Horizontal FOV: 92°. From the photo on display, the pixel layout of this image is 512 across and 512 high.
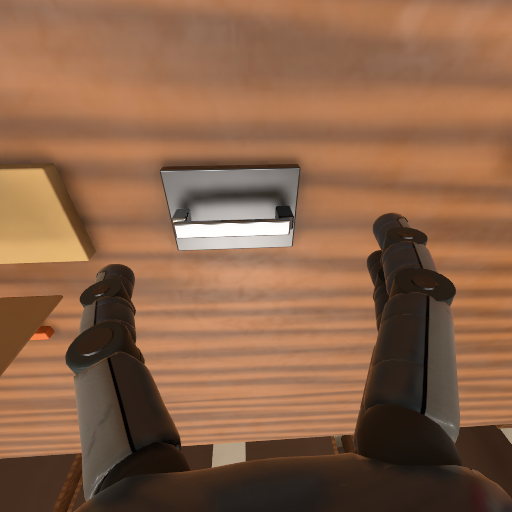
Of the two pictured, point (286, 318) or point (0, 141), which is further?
point (286, 318)

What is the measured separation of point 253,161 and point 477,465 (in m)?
3.707

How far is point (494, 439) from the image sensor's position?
2.557 m

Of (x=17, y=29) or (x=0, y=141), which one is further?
(x=0, y=141)

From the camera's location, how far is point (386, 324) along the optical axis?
6.2cm

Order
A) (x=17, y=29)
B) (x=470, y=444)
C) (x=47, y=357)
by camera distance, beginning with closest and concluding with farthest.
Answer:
1. (x=17, y=29)
2. (x=47, y=357)
3. (x=470, y=444)

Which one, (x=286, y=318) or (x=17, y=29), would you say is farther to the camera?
(x=286, y=318)

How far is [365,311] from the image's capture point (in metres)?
0.372

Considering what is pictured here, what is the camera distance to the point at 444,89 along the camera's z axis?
20.8cm

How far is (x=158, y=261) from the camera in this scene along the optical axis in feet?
0.972

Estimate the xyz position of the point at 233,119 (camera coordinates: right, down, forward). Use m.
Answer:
(-0.019, -0.118, 0.213)

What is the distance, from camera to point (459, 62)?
0.649ft

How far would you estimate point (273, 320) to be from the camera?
0.372 meters

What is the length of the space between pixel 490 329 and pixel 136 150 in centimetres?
58.5

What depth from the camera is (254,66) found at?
19.2 cm

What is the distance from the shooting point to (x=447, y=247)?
30.9cm

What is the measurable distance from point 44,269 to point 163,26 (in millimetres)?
285

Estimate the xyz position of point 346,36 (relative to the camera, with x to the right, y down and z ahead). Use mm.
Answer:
(68, -165, 185)

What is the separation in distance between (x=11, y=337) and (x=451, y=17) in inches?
16.16

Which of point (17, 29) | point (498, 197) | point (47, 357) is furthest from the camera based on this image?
point (47, 357)

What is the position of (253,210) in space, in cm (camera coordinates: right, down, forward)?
(-0.3, -4.6, 25.1)

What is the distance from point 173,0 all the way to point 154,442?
0.246m

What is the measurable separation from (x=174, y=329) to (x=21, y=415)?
0.437 m
